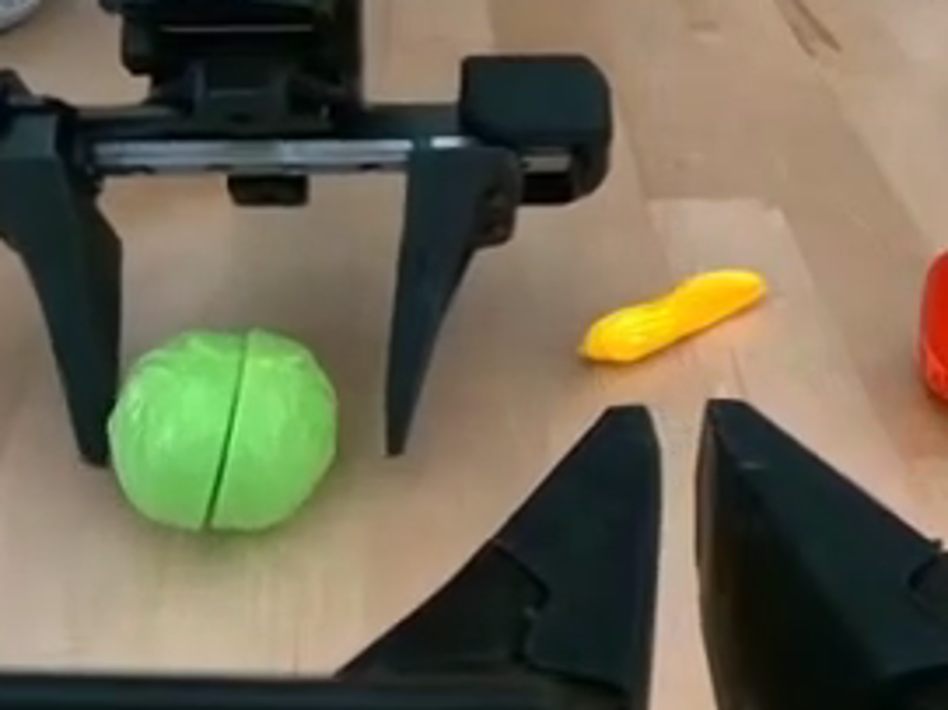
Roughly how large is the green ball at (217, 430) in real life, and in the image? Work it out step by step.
Physical span ≈ 5.1 cm
Edges: (110, 430), (334, 430)
Span in the image = 334 - 110 = 224 px
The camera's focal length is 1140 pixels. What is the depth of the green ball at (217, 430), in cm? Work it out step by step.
Depth = focal length · physical span / span in the image = 1140 · 5.1 / 224 = 26.0 cm
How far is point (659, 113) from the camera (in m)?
0.458
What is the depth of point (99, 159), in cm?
28.9
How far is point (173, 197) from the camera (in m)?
0.390
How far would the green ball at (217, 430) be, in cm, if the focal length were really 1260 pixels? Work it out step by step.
Depth = focal length · physical span / span in the image = 1260 · 5.1 / 224 = 28.7 cm
